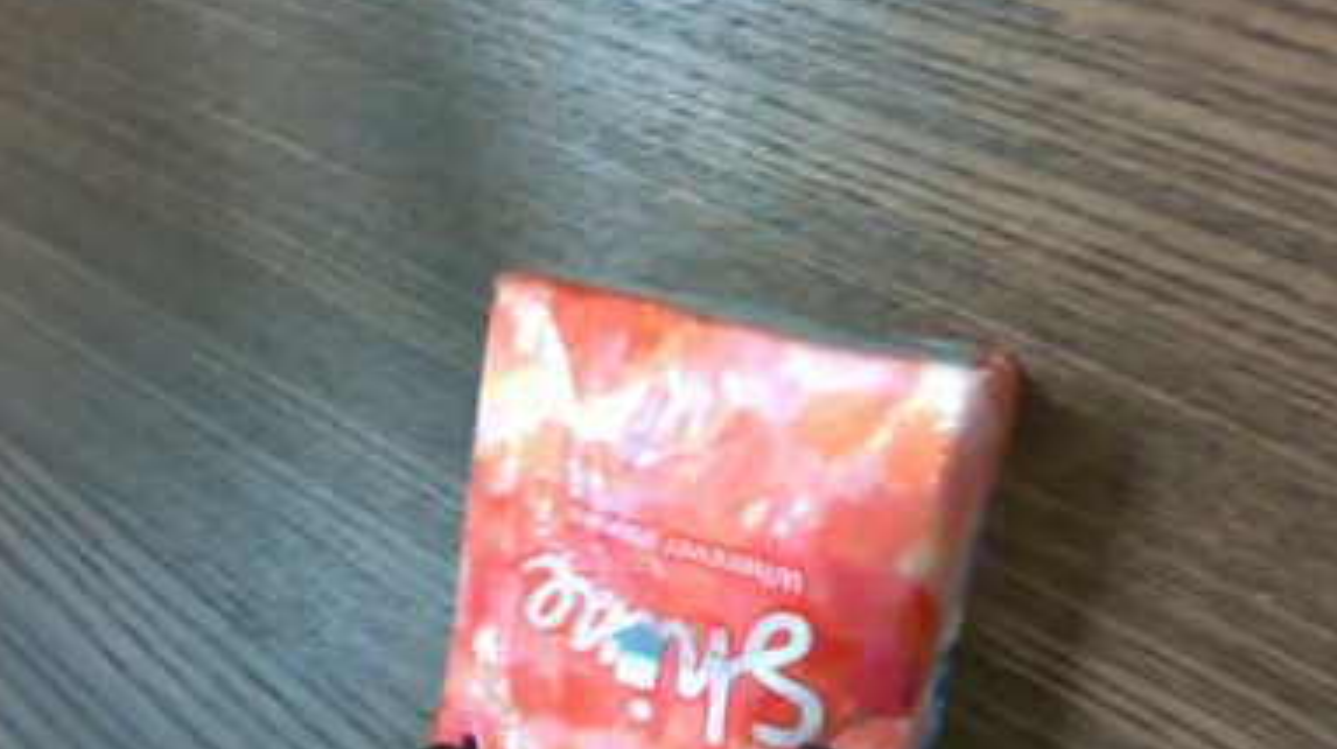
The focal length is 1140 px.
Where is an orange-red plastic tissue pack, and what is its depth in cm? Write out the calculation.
Pixel: (729, 474)
Endpoints: (455, 619), (935, 698)
Size in pixels = sqrt((935 - 455)^2 + (698 - 619)^2) = 486 px
True size: about 4.9 cm
Distance = focal length * true size / size in pixels = 1140 * 4.9 / 486 = 11.5 cm
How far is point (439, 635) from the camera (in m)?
0.163
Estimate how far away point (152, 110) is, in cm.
18.6
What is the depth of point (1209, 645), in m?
0.115
